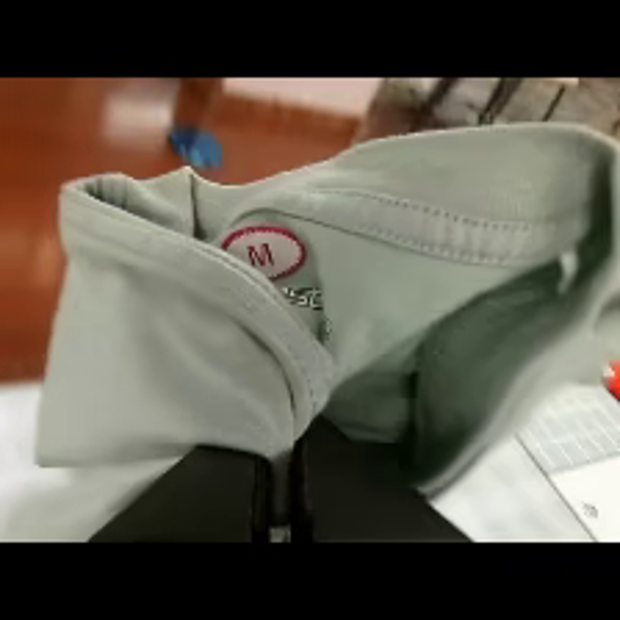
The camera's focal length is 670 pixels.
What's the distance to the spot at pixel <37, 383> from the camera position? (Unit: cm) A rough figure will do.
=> 73cm.
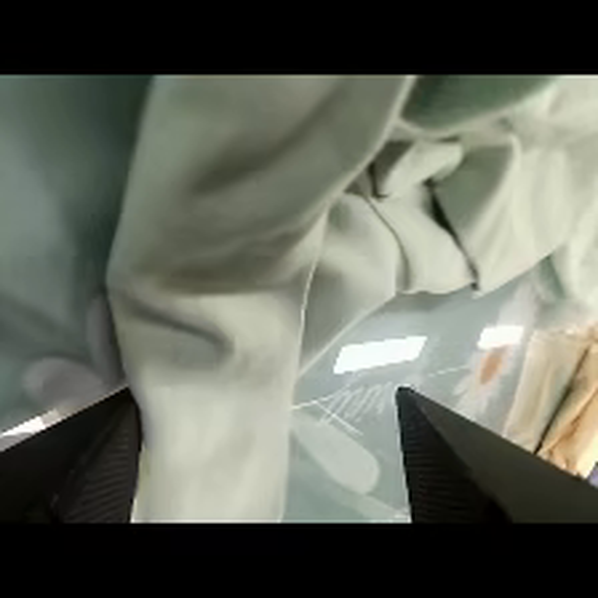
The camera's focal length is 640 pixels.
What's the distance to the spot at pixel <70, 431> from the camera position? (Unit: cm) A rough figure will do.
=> 9cm.
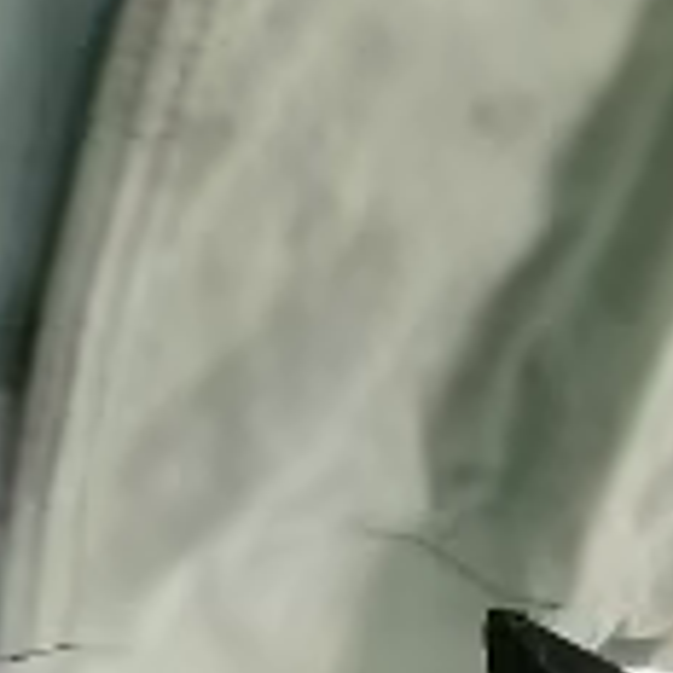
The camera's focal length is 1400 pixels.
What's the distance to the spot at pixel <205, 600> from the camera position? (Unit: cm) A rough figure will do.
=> 23cm.
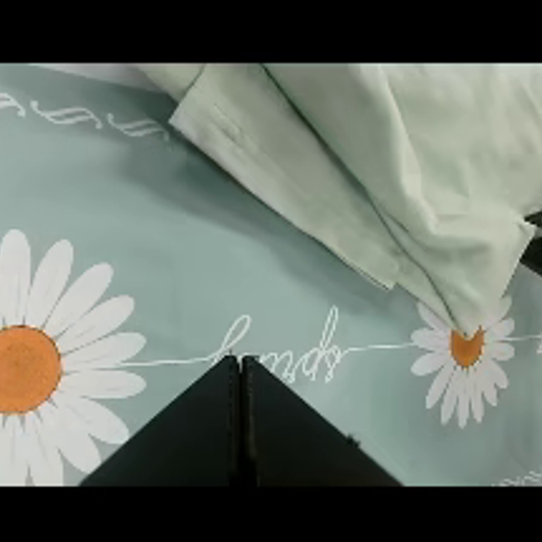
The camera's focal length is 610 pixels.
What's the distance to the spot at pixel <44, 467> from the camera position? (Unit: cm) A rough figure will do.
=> 26cm.
